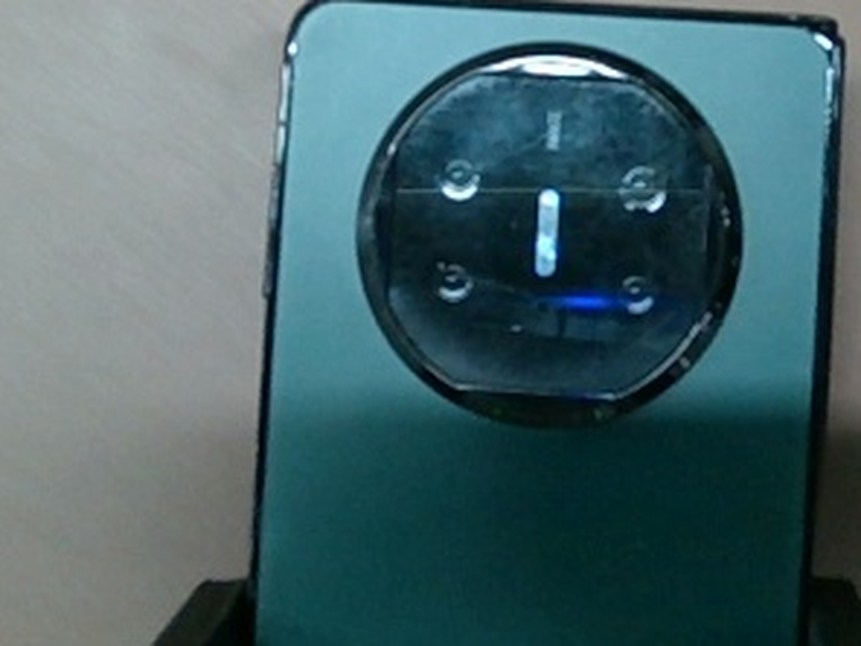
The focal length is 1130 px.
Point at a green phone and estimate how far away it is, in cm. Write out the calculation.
Pixel: (548, 289)
Endpoints: (264, 436), (812, 466)
Span in the image = √((812 − 264)² + (466 − 436)²) = 549 px
Actual span ≈ 6.7 cm
Distance from the camera = focal length × actual span ÷ span in the image = 1130 × 6.7 ÷ 549 = 13.8 cm
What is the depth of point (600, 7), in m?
0.14
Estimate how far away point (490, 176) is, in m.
0.14
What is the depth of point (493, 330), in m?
0.14
